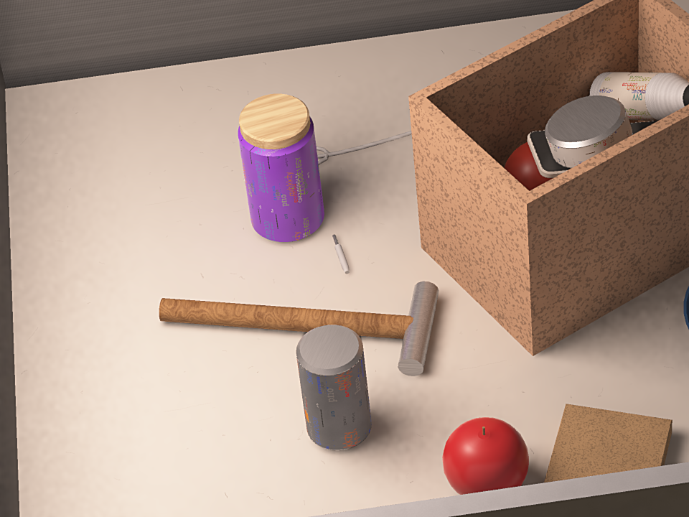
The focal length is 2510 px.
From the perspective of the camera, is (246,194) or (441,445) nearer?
(441,445)

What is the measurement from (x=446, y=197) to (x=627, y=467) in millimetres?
346

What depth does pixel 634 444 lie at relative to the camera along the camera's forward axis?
8.099 feet

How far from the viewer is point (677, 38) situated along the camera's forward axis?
2625 mm

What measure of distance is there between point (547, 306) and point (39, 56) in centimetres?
74.0

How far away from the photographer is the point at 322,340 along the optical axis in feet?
8.073

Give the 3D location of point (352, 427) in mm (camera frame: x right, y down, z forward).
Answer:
(8, 168, 2496)

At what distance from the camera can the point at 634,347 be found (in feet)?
8.482

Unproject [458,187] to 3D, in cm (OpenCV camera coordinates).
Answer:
(11.6, -7.2, 255.1)

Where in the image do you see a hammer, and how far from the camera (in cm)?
(312,318), 261.8 cm

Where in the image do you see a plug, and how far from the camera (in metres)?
(341, 255), 2.702 metres

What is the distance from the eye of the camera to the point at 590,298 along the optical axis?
2587 mm

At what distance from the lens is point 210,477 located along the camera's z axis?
8.231 feet

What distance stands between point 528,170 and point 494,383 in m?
0.224

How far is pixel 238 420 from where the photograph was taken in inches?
100.75

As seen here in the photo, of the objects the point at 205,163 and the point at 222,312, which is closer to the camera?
the point at 222,312

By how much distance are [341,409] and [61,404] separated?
0.314 metres

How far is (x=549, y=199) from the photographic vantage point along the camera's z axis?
2.448 meters
